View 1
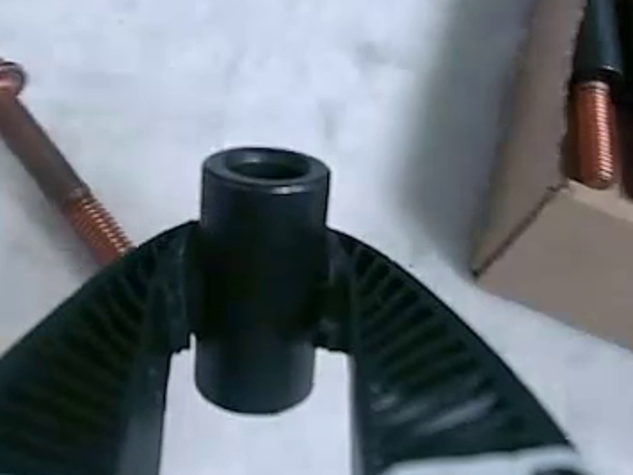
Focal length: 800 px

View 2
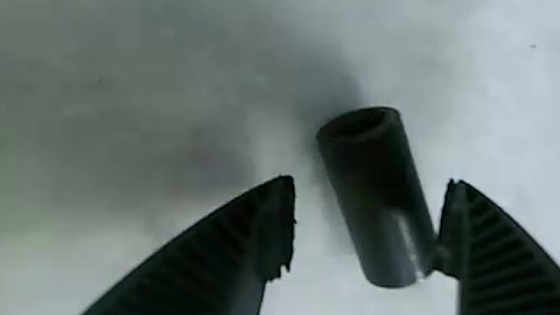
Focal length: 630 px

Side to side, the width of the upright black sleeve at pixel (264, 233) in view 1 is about 2.4 centimeters.
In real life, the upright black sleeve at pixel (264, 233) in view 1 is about 4.2 centimeters long.
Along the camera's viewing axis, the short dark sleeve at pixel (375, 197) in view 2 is 11.7 centimeters out.
